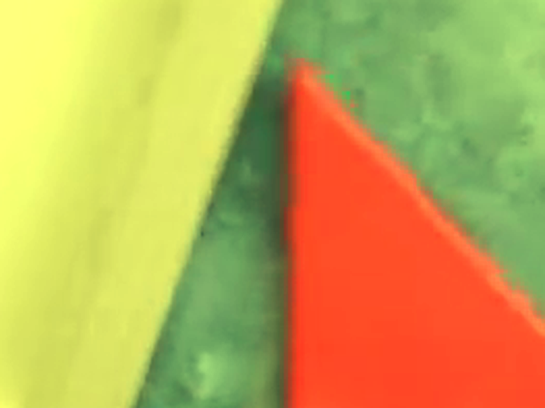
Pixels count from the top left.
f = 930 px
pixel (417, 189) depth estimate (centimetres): 10.8
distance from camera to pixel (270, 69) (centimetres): 11.5
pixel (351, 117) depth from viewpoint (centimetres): 11.4
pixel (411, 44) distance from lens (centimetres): 11.4
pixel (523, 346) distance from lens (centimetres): 10.9
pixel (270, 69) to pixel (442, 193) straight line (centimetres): 2.6
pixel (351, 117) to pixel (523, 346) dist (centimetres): 3.4
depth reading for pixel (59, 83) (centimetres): 11.3
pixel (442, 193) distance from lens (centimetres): 11.6
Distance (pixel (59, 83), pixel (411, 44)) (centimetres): 4.2
